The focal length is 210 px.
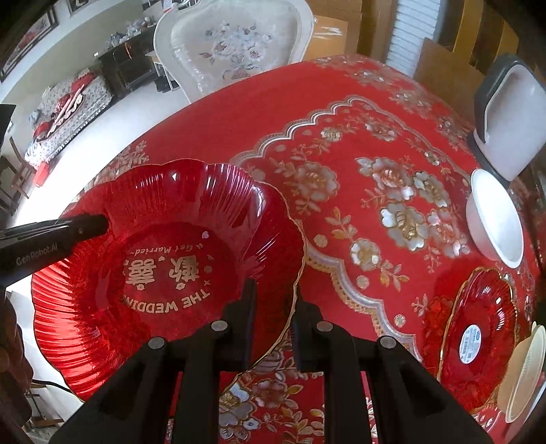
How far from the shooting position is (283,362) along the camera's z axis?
0.458ft

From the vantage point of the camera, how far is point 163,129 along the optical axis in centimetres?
26.2

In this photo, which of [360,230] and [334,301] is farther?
[360,230]

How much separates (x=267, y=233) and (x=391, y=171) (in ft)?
0.561

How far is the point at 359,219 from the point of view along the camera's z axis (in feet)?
0.609

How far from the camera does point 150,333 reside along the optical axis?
129mm

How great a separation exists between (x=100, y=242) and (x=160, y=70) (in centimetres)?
264.5

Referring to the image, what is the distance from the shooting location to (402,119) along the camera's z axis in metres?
0.256

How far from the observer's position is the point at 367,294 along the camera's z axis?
15.8 centimetres

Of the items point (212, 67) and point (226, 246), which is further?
point (212, 67)

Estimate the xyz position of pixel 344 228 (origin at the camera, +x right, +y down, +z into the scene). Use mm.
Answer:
(67, -3, 183)

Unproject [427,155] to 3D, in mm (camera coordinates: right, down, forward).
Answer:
(220, -108, 221)

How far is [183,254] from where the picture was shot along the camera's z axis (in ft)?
0.523

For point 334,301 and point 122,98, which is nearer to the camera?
point 334,301

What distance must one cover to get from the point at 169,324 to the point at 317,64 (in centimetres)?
51.3

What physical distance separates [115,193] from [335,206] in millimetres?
209

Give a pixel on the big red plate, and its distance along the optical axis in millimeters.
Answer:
(163,266), 154 millimeters

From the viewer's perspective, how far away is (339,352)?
2.44 inches
